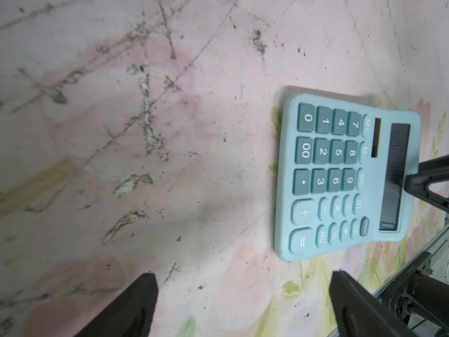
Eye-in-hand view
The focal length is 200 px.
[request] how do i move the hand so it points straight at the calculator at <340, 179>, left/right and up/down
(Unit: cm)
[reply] 7.9 cm to the right; 0.9 cm up
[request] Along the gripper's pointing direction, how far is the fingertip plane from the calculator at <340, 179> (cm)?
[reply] 8.0 cm
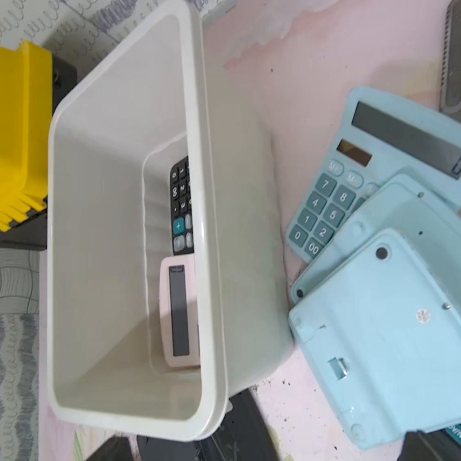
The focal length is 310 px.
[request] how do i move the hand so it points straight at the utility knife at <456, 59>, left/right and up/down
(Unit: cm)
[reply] 14.9 cm to the right; 11.8 cm up
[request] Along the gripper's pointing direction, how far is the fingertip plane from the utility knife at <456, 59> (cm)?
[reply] 22.7 cm
